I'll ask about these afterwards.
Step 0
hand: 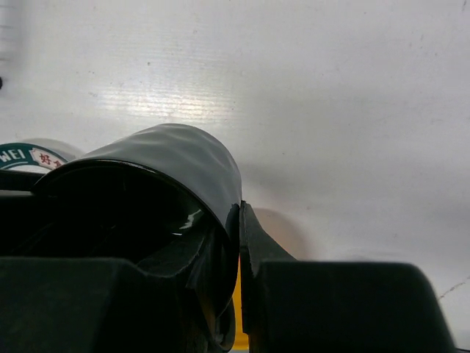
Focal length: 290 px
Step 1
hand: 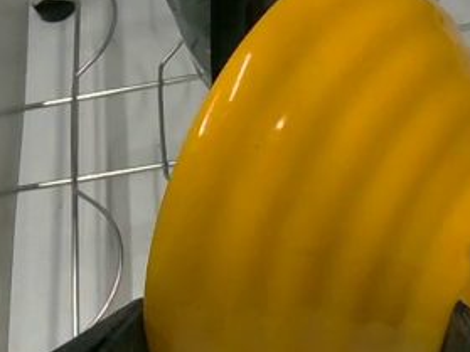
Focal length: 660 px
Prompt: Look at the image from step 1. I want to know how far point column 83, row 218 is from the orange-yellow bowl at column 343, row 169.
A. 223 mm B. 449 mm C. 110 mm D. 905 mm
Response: A

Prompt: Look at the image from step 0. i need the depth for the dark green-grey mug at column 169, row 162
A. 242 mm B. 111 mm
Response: B

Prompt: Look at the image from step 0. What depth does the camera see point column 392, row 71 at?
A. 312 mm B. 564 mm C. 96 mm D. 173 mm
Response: A

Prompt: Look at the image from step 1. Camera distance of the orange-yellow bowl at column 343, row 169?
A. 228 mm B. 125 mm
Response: B

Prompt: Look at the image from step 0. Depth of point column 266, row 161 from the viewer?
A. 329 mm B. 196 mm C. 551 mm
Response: A

